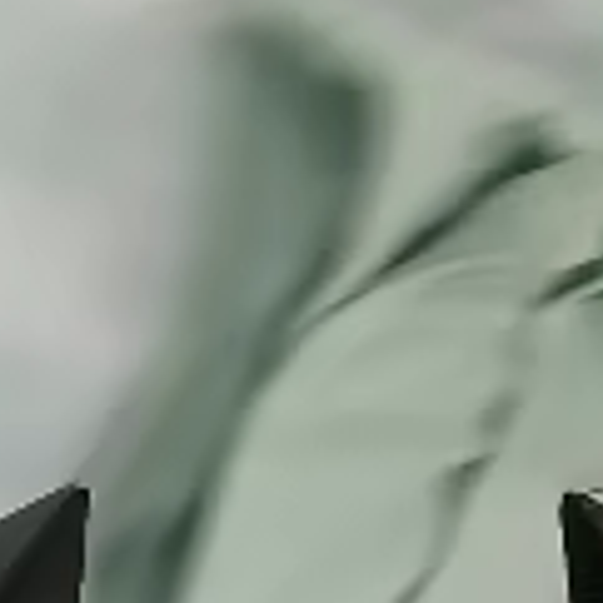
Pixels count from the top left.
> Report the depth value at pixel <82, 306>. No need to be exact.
27 cm
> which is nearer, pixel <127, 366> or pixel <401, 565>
pixel <127, 366>
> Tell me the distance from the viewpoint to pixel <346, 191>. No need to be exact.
29 cm
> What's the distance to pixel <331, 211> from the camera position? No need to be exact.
29 cm
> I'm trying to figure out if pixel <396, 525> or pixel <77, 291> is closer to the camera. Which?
pixel <77, 291>
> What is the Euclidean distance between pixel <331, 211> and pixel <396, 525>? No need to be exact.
11 cm
